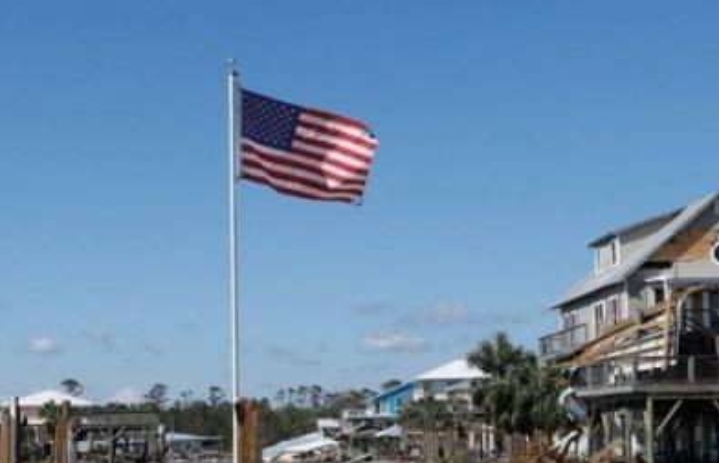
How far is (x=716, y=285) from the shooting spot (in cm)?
4787

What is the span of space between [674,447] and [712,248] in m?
6.81

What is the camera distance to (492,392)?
53.0 m

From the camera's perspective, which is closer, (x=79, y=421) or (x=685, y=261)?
(x=685, y=261)

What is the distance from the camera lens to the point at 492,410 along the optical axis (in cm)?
5389

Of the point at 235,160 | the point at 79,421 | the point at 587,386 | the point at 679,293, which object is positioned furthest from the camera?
the point at 79,421

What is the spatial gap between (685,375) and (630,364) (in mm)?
4046

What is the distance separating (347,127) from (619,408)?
23.8 m

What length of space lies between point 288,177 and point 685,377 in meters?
21.1

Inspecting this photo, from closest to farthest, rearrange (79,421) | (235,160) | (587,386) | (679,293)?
1. (235,160)
2. (587,386)
3. (679,293)
4. (79,421)

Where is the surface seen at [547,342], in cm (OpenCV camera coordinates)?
(736, 435, 5640)

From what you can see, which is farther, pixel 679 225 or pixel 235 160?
pixel 679 225

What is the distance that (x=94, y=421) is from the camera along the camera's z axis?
60.9 m

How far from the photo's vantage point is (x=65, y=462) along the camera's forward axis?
70.0ft

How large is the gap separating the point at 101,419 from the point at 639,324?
2512 cm

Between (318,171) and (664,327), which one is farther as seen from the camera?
(664,327)

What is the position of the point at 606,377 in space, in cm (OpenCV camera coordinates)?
(643, 381, 3769)

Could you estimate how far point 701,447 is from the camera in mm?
53263

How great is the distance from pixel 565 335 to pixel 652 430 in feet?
72.0

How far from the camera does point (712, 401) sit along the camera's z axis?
35051 millimetres

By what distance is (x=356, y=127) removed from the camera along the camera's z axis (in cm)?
1677

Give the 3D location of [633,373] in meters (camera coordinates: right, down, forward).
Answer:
(6.57, 3.41, 34.68)

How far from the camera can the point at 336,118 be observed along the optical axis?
16737 mm
